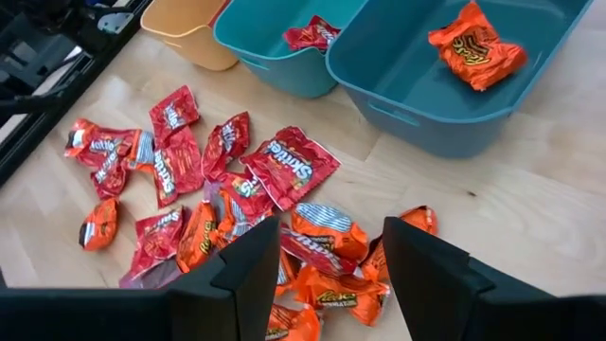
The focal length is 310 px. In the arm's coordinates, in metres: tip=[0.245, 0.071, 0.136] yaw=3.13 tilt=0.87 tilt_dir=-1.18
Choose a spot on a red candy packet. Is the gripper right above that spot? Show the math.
Red candy packet: at (291, 164)
Where the gripper would land: (401, 270)
Error right in the image ~ -0.089 m
Error up in the image ~ 0.101 m
Image right, in the arm's axes = (cos(yaw), sin(yaw)) = (cos(3.13), sin(3.13)) = (-1.000, 0.012)
Image up, in the arm's axes = (-sin(yaw), cos(yaw)) = (-0.012, -1.000)
Move = error right * image right + error up * image up = -0.089 * (-1.000, 0.012) + 0.101 * (-0.012, -1.000) = (0.088, -0.102) m
Goal = tip + move = (0.245, 0.071) + (0.088, -0.102) = (0.333, -0.031) m
Length of the move = sqrt(0.088**2 + (-0.102)**2) = 0.135 m
Lined up (within 0.02 m)? 0.135 >= 0.02, so no
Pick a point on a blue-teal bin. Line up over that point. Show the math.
Blue-teal bin: at (411, 98)
Where the gripper would land: (401, 270)
Error right in the image ~ 0.027 m
Error up in the image ~ 0.156 m
Image right, in the arm's axes = (cos(yaw), sin(yaw)) = (cos(3.13), sin(3.13)) = (-1.000, 0.012)
Image up, in the arm's axes = (-sin(yaw), cos(yaw)) = (-0.012, -1.000)
Move = error right * image right + error up * image up = 0.027 * (-1.000, 0.012) + 0.156 * (-0.012, -1.000) = (-0.029, -0.156) m
Goal = tip + move = (0.245, 0.071) + (-0.029, -0.156) = (0.216, -0.085) m
Length of the move = sqrt((-0.029)**2 + (-0.156)**2) = 0.159 m
Lined up before moving (within 0.02 m)? 0.159 >= 0.02, so no
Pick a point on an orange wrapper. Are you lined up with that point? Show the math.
Orange wrapper: at (483, 60)
Where the gripper would land: (401, 270)
Error right in the image ~ 0.090 m
Error up in the image ~ 0.165 m
Image right, in the arm's axes = (cos(yaw), sin(yaw)) = (cos(3.13), sin(3.13)) = (-1.000, 0.012)
Image up, in the arm's axes = (-sin(yaw), cos(yaw)) = (-0.012, -1.000)
Move = error right * image right + error up * image up = 0.090 * (-1.000, 0.012) + 0.165 * (-0.012, -1.000) = (-0.092, -0.164) m
Goal = tip + move = (0.245, 0.071) + (-0.092, -0.164) = (0.153, -0.093) m
Length of the move = sqrt((-0.092)**2 + (-0.164)**2) = 0.188 m
Lined up (within 0.02 m)? 0.188 >= 0.02, so no
